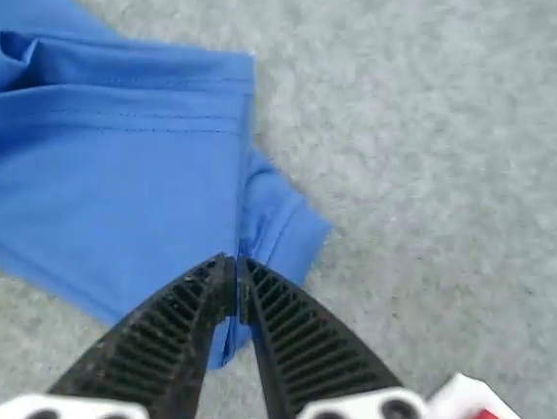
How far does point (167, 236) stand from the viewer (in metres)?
0.19

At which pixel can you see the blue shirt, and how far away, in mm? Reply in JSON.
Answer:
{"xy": [103, 156], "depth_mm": 187}

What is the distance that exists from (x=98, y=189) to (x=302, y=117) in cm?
9.9

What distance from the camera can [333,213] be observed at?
22.2 cm

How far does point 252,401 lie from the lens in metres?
0.22

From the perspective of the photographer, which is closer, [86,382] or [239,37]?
[86,382]

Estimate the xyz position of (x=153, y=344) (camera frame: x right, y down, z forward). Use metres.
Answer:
(-0.027, 0.029, 0.093)

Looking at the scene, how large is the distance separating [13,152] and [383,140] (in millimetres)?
169

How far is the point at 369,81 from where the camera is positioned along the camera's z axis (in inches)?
8.59

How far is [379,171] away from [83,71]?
0.14 m

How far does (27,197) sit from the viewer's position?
0.599ft

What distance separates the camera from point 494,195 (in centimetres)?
23.9

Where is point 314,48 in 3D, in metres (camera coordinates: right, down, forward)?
(0.017, -0.077, 0.211)

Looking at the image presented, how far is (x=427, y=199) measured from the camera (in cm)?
23.2

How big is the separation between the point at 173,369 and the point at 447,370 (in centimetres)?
20.1

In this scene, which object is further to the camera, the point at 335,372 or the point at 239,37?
the point at 239,37

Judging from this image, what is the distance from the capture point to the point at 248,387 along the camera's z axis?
0.727 ft

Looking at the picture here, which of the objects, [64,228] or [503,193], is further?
[503,193]
